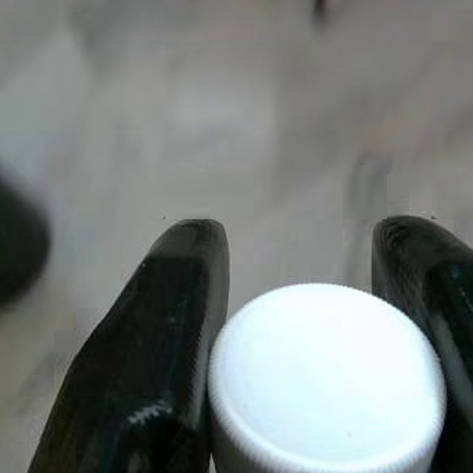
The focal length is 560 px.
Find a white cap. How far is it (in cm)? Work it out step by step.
Location: (326, 387)
Edges: (211, 407), (444, 407)
Size in pixels = 444 - 211 = 233 px
Actual size ≈ 2.6 cm
Depth = focal length · actual size / size in pixels = 560 · 2.6 / 233 = 6.2 cm
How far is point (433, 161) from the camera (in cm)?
84.6
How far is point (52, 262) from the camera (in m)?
0.92
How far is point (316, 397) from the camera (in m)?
0.06
